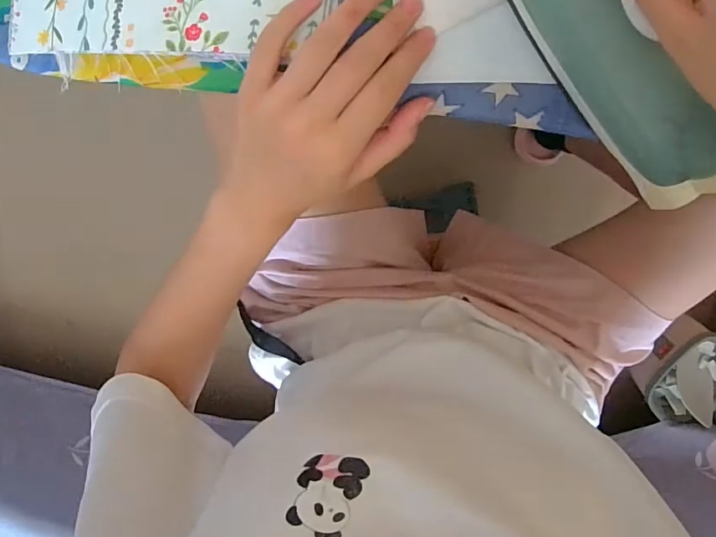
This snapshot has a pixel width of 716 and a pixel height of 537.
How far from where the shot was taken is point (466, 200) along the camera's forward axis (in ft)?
2.363

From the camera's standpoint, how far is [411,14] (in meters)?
0.237

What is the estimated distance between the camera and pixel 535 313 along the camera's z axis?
45.9 centimetres

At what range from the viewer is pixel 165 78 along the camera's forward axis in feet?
0.858

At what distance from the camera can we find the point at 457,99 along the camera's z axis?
26.3cm

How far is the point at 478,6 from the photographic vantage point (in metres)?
0.243

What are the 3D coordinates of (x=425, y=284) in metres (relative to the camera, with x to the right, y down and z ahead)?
(0.062, 0.015, 0.476)

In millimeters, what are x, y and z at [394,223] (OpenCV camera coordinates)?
(38, -47, 537)

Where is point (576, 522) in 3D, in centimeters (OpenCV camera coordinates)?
(10.2, 12.8, 21.5)

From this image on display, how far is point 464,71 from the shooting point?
0.256 metres

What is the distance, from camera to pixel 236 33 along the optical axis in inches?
9.76

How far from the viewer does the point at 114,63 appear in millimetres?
255
